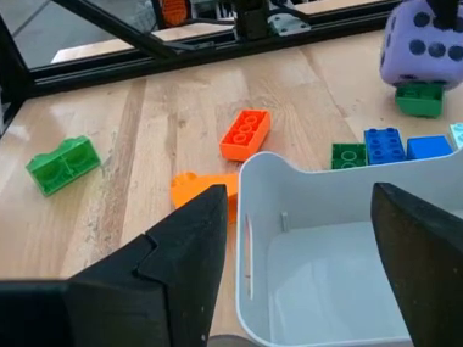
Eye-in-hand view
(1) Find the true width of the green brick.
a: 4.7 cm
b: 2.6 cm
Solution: a
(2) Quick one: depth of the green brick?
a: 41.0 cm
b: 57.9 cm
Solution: a
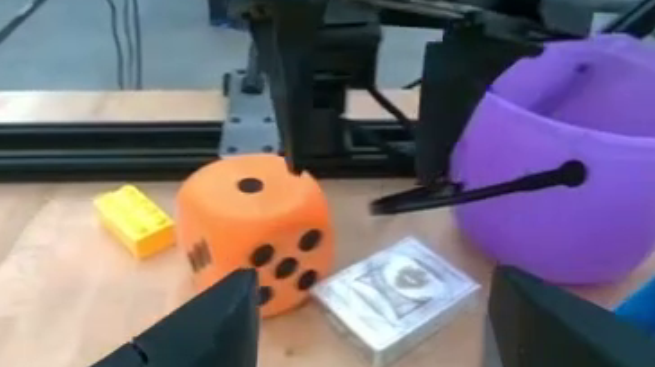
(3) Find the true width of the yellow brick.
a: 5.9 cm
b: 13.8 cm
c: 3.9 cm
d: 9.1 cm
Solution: c
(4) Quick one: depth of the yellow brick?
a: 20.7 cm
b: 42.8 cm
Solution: b
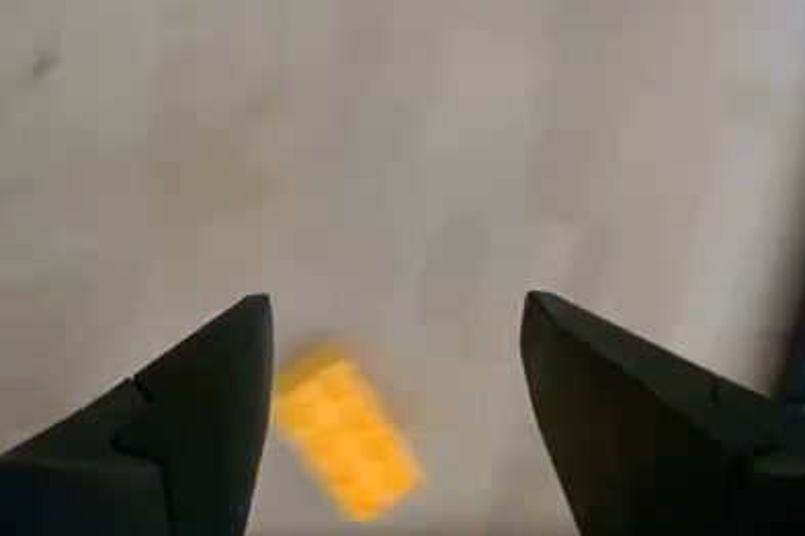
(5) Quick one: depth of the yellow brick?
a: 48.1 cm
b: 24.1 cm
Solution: b
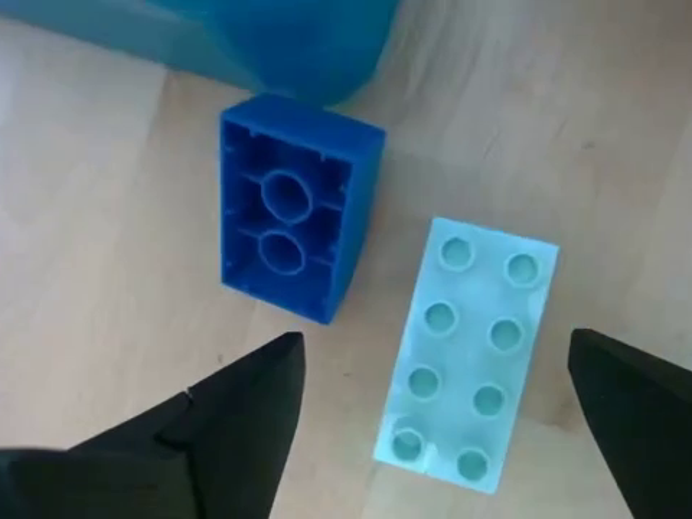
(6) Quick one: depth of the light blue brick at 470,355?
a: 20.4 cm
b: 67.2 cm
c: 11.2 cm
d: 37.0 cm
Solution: c
